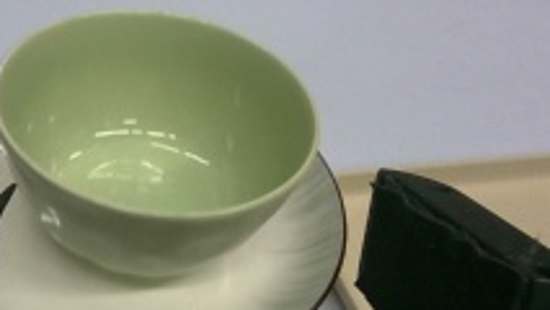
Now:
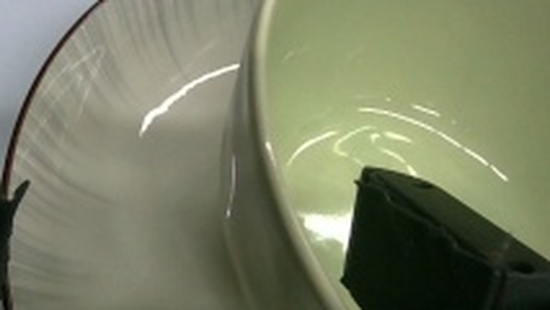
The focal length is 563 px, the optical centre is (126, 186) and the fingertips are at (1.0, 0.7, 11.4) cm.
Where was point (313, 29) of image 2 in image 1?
[40, 107]
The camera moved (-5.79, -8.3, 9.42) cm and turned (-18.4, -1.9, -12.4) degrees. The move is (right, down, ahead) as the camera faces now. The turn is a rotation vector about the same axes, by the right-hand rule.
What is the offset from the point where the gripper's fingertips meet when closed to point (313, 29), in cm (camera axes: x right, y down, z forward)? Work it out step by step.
Same point in image 1: (40, 107)
Lens distortion: small
Without the rotation = (40, 107) rotated by (18.4, 1.9, 12.4) degrees = (93, -108)
Parallax in x = 93 − 313 = -220 px
Pixels from centre = 93 − 126 = -33 px
Depth = (focal length × move right − pixels from centre × move ahead) / parallax = (563 × (-5.79) − (-33) × 9.42) / (-220) = (-3259.77 − (-310.86)) / (-220) = -2948.91 / (-220) = 13.4 cm
Right of the camera = (x − centre x) × depth / focal length = (313 − 126) × 13.4 / 563 = 4.5 cm
Down from the camera = (y − centre y) × depth / focal length = (29 − 186) × 13.4 / 563 = -3.7 cm
From the fingertips = (right, down, depth) − fingertips = (4.5, -3.7, 13.4) − (1.0, 0.7, 11.4) = (3.5, -4.4, 2.0) cm
Is that point where the fingertips would close? no
